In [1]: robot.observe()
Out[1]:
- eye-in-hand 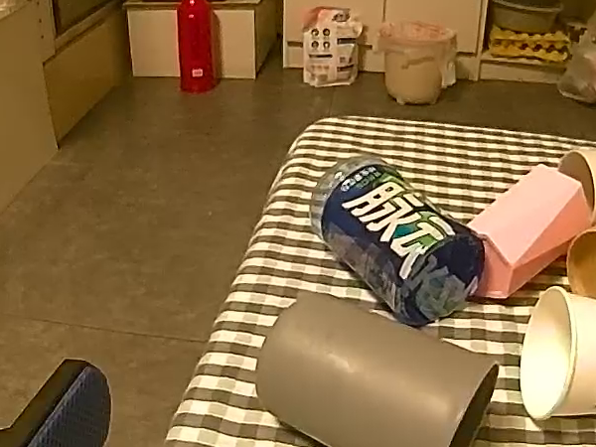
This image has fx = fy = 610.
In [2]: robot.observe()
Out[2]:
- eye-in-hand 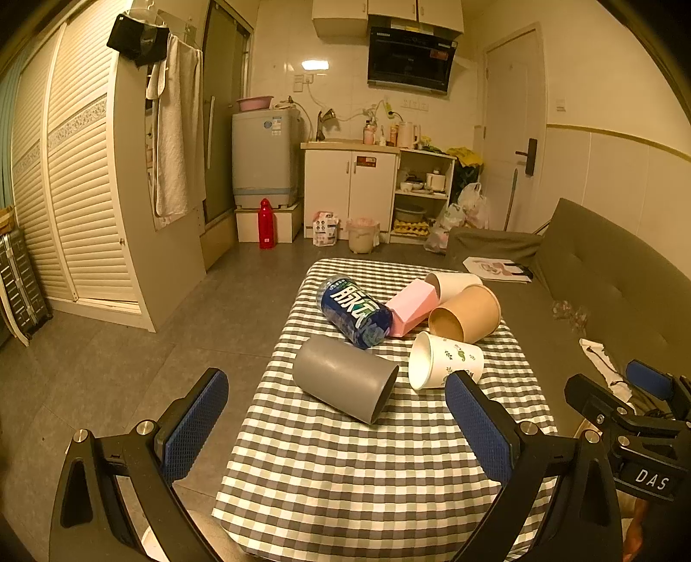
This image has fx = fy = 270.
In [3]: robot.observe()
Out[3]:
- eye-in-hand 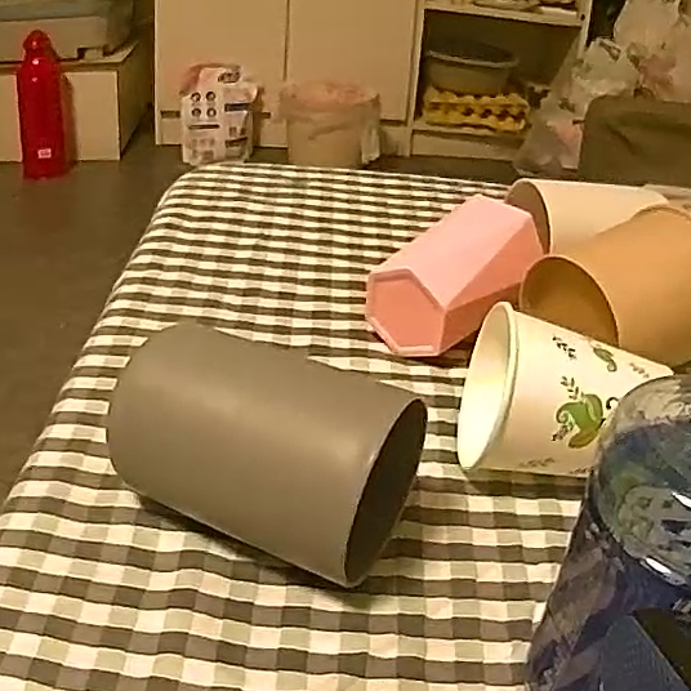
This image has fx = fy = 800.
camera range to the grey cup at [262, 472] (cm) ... 25.4
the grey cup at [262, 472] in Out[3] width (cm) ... 7.0
